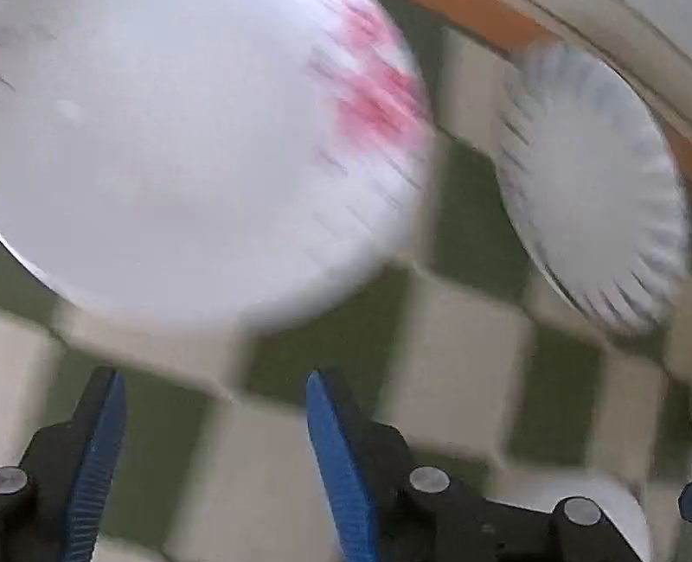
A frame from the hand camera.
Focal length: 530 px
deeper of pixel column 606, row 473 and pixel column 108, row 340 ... pixel column 606, row 473
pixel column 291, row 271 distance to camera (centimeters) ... 22.4
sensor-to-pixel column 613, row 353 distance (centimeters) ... 34.1
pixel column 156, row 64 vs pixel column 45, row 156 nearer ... pixel column 45, row 156
